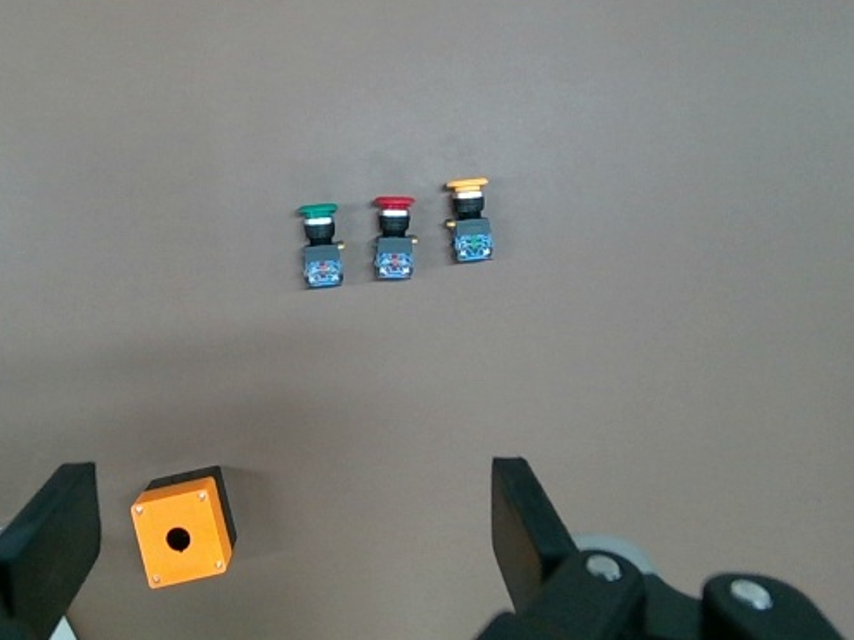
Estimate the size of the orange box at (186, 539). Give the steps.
True size ≈ 9.1 cm
Endpoints: (173, 477), (195, 578)
Apparent size = √((195 − 173)² + (578 − 477)²) = 103 px
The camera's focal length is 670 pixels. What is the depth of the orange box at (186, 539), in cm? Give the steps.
Distance from the camera = focal length × true size / apparent size = 670 × 9.1 / 103 = 59.2 cm
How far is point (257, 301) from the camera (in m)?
0.654
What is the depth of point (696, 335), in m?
0.646
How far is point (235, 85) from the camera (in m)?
0.652
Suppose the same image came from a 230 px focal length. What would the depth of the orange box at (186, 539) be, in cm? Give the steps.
Distance from the camera = focal length × true size / apparent size = 230 × 9.1 / 103 = 20.3 cm
